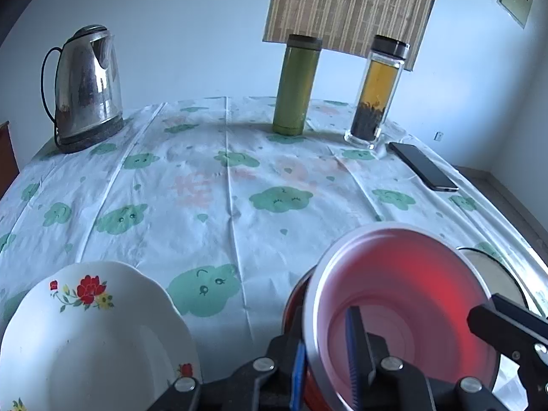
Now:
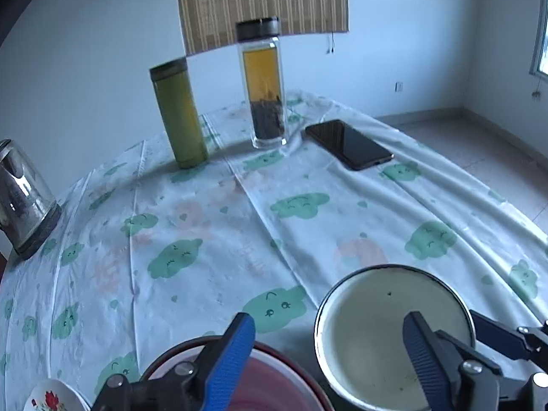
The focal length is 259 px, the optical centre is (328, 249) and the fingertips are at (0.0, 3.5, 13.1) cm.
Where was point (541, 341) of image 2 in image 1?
out of view
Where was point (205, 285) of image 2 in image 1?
[317, 230]
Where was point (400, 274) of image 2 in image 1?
[484, 260]
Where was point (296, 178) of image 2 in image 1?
[388, 178]
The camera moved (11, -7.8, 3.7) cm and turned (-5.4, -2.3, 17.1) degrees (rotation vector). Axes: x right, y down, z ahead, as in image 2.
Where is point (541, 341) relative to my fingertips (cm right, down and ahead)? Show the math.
Match in image 1: out of view, so can't triangulate
Estimated depth ≈ 11.7 cm
Right of the camera ≈ 13.8 cm
Down from the camera ≈ 5.9 cm
Offset = (right, down, depth) − fingertips = (13.8, 5.9, 11.7) − (0.0, 3.5, 13.1) = (13.8, 2.4, -1.4) cm
Between the fingers? no
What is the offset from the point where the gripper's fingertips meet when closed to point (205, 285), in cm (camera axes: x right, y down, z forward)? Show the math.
Match in image 1: (317, 230)
Lens distortion: too large to triangulate
Estimated depth ≈ 22.9 cm
Right of the camera ≈ -11.9 cm
Down from the camera ≈ 3.5 cm
Offset = (right, down, depth) − fingertips = (-11.9, 3.5, 22.9) − (0.0, 3.5, 13.1) = (-11.9, 0.0, 9.8) cm
Between the fingers? no
